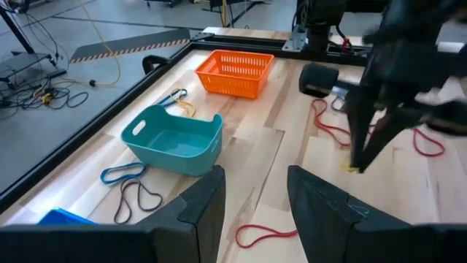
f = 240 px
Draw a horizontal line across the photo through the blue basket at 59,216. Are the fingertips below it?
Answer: no
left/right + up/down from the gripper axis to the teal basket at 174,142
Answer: left by 12.4 cm, down by 10.8 cm
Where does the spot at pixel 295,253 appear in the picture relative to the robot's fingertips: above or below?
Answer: below
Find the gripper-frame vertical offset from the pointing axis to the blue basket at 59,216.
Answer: down by 13.6 cm
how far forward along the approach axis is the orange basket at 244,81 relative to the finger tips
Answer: 39.5 cm
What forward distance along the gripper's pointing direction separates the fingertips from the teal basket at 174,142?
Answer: 30.3 cm
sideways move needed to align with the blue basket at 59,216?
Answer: left by 22.5 cm
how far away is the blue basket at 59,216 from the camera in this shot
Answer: 28.4 cm
